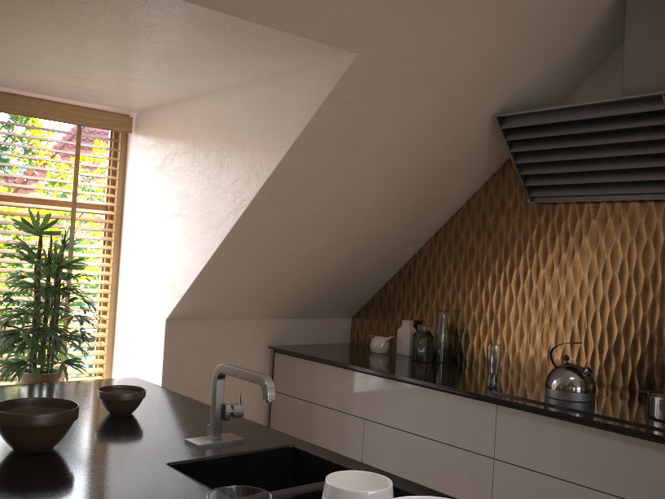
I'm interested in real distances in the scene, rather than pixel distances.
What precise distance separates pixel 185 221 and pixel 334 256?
78cm

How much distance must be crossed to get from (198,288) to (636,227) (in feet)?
6.65

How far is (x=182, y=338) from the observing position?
371cm

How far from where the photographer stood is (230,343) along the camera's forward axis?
390cm

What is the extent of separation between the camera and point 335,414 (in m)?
3.61

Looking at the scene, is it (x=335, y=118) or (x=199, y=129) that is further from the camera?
(x=199, y=129)

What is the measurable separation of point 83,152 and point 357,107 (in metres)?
1.89

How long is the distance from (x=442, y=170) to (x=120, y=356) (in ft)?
6.70

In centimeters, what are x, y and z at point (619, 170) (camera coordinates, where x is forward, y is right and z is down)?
(305, 121, -33)

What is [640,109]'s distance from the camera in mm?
2769

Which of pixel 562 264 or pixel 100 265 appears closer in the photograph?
pixel 562 264

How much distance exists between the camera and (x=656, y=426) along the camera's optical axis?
2.46 metres

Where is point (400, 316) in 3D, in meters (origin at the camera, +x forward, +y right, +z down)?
(4.13, 0.39, 0.38)

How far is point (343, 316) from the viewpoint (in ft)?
14.4

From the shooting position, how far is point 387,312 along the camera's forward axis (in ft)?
13.8

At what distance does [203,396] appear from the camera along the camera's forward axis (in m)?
3.80

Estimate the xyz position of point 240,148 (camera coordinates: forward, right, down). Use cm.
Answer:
(320, -41, -45)

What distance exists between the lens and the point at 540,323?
343 cm

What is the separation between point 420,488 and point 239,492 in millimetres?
640

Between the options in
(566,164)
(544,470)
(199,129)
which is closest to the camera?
(544,470)

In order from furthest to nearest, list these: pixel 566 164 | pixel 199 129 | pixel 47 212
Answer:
1. pixel 47 212
2. pixel 199 129
3. pixel 566 164

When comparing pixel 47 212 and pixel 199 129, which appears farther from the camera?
pixel 47 212

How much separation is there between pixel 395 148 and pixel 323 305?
1.29 metres
